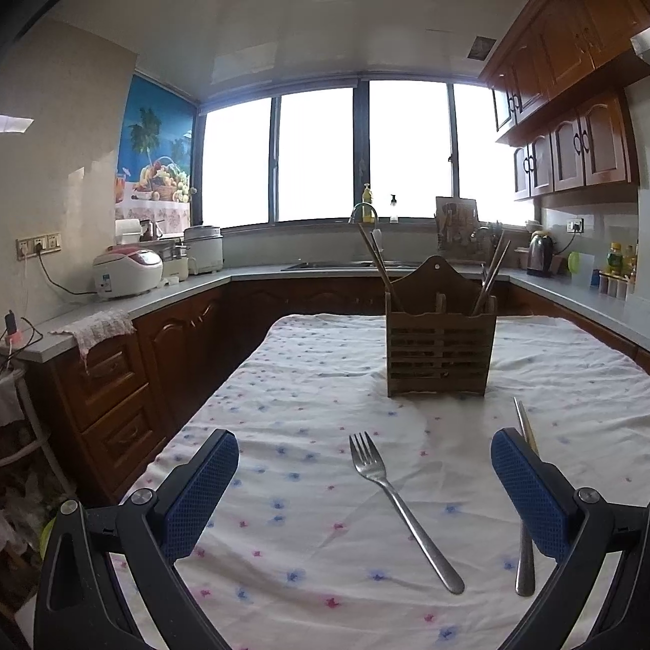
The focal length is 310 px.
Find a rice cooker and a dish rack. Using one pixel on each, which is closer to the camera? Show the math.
Rice cooker: at (203, 240), depth ≈ 161.3 cm
Dish rack: at (439, 348), depth ≈ 39.7 cm
Compare the depths: 39.7 < 161.3
Answer: dish rack
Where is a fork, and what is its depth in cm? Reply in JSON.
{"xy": [366, 459], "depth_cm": 29.1}
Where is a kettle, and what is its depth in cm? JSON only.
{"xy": [541, 247], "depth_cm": 135.9}
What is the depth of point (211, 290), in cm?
132.8
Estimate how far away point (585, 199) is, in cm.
119.3
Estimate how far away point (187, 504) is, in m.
0.07
